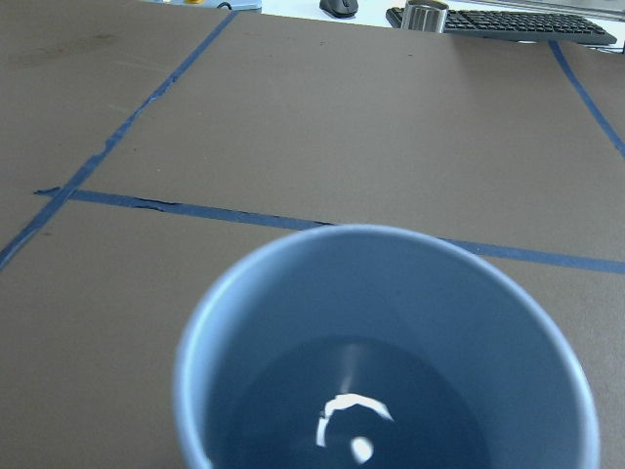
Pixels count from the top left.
The point at (x=526, y=144) lies at roughly 0.375 meters from the camera.
The point at (x=588, y=118) lies at roughly 0.420 meters from the camera.
Measured from the camera, the point at (x=454, y=420) is 0.154 meters away.
The point at (x=276, y=375) is at a depth of 0.166 meters.
Looking through the camera, the point at (x=72, y=210) is about 0.274 meters away.
The distance from the camera to the point at (x=283, y=149) is 0.343 meters.
From the point at (x=72, y=210) to the point at (x=588, y=118) it is 0.438 meters.
